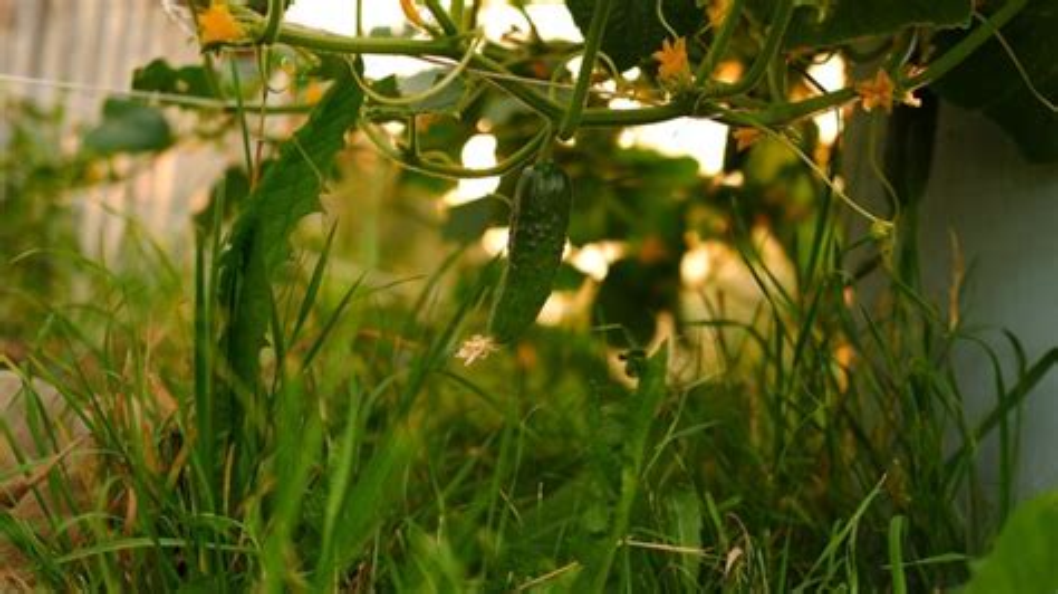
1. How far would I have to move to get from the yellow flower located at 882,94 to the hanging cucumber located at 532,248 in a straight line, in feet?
It comes to 0.7 feet.
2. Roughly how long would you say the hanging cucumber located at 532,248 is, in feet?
around 0.3 feet
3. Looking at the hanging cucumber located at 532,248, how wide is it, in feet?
About 0.1 feet, judging by the image.
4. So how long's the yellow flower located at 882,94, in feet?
Maybe 0.1 feet.
